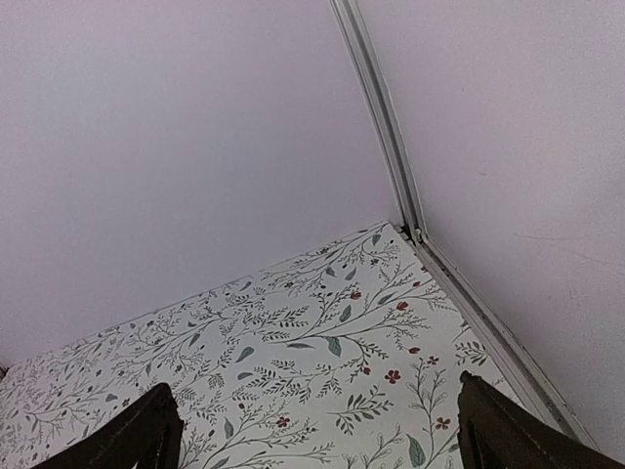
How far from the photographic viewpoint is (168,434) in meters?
0.085

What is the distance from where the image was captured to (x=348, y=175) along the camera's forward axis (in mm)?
554

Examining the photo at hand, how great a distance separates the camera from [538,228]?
0.221m

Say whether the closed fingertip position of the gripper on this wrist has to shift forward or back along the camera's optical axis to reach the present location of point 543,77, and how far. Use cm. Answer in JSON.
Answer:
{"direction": "forward", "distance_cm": 6.1}

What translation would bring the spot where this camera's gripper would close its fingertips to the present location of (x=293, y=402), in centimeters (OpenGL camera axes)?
(-2.4, -13.6, -24.5)

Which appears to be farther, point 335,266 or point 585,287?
point 335,266

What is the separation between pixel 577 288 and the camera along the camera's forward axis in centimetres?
18.4

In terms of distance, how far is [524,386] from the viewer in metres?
0.246

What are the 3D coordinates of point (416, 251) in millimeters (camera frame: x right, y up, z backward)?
(168, -31, -529)

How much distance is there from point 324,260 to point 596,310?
433 mm

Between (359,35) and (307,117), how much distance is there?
15.4cm

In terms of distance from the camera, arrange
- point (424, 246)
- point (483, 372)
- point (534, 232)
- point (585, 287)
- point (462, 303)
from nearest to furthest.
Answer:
point (585, 287), point (534, 232), point (483, 372), point (462, 303), point (424, 246)

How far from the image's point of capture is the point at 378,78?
45.6 cm

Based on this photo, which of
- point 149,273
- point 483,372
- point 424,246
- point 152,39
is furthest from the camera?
point 149,273

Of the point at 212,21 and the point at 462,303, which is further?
the point at 212,21

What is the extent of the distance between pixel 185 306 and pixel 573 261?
0.608 meters

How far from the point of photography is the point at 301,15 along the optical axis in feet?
1.412

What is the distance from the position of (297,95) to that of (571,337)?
0.471 m

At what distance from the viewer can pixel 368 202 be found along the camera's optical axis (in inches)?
22.83

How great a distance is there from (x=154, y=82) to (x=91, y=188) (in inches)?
8.68

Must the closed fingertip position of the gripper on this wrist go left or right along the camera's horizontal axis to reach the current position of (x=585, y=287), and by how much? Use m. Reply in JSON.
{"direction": "right", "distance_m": 0.185}

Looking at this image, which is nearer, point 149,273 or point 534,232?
point 534,232

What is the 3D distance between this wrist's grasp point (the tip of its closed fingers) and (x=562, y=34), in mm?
208

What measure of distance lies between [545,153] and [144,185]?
55.5 centimetres

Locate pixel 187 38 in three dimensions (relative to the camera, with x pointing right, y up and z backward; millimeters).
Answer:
(-193, 295, -423)

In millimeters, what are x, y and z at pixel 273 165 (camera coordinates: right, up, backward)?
(-65, 109, -531)

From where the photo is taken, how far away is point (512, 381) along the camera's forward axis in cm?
25.8
